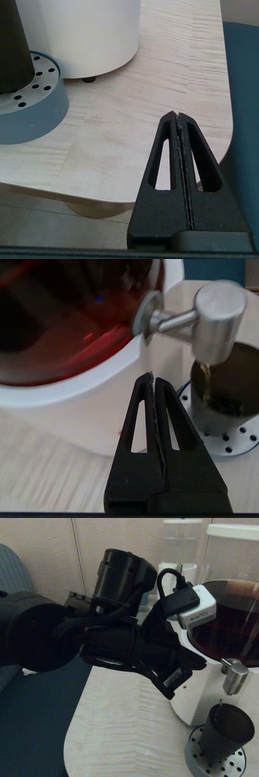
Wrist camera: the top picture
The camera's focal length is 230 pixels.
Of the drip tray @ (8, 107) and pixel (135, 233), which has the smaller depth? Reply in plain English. Of the drip tray @ (8, 107) and pixel (135, 233), the one in front from the camera's view is pixel (135, 233).
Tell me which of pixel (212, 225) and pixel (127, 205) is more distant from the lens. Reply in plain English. Comparing pixel (127, 205) and pixel (212, 225), the more distant object is pixel (127, 205).
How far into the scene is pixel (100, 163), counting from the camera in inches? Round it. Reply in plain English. Judging by eye, pixel (100, 163) is 11in from the camera.
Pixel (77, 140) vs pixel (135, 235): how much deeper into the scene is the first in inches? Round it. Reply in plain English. Pixel (77, 140) sits deeper in the scene than pixel (135, 235), by 9in.
